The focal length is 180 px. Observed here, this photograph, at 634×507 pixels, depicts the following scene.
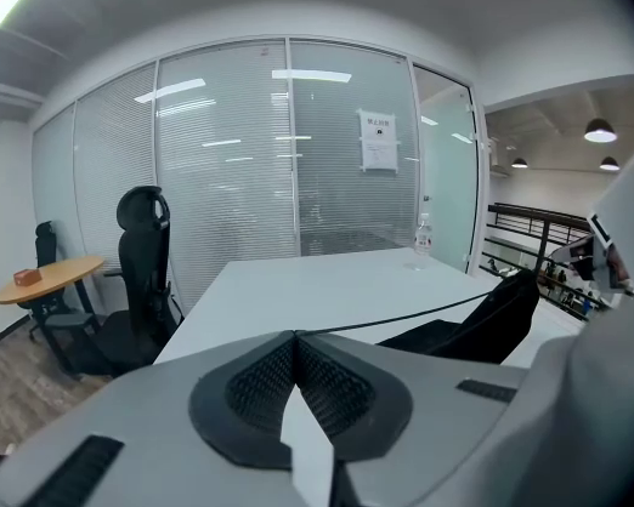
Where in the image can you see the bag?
(492, 317)

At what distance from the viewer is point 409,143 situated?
1345 millimetres

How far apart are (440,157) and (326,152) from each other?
1.23 meters

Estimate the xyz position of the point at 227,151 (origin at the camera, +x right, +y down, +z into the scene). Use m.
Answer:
(-0.621, -0.731, 1.084)

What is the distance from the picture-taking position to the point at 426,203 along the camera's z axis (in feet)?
5.51

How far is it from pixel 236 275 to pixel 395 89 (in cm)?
185.9

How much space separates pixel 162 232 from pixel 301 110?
121.4 centimetres

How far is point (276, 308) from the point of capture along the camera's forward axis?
483 mm

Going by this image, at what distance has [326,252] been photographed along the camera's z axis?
1.48 meters

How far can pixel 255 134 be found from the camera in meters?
1.09

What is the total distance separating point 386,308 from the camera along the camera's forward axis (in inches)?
18.90

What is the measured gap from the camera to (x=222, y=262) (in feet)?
4.31

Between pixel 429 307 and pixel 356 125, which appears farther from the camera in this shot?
pixel 356 125

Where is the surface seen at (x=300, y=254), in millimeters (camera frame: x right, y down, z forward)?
(-128, 6, 1430)

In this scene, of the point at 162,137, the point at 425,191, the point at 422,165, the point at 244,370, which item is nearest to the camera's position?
the point at 244,370

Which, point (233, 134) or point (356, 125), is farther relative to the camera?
point (356, 125)

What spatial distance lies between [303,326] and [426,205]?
1.82 meters

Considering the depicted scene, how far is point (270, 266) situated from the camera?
0.79m

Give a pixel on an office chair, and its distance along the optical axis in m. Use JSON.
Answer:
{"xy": [146, 284], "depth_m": 0.530}
